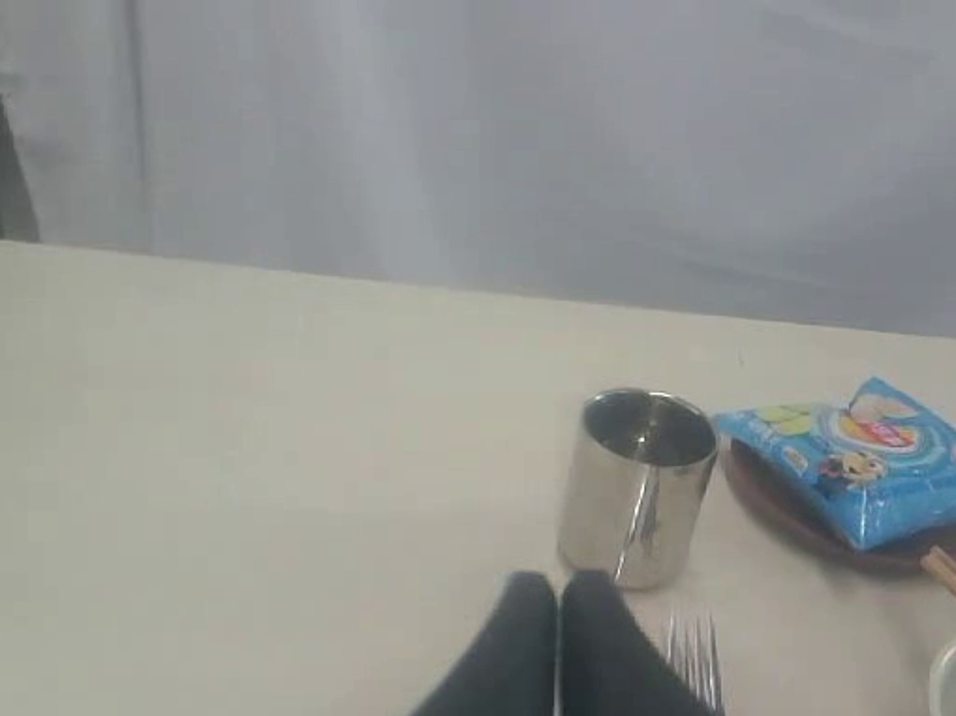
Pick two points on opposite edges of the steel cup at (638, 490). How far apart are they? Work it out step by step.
Physical size ~ 6.6 cm
Opposite edges: (567, 475), (701, 504)
Apparent size = sqrt((701 - 567)**2 + (504 - 475)**2) = 137 px
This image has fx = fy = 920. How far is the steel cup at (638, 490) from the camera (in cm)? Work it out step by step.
Depth = focal length * physical size / apparent size = 920 * 6.6 / 137 = 44.3 cm
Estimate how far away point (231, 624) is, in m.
0.41
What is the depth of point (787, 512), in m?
0.51
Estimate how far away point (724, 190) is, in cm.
108.6
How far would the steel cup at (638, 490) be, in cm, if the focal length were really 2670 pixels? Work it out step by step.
Depth = focal length * physical size / apparent size = 2670 * 6.6 / 137 = 128.6 cm
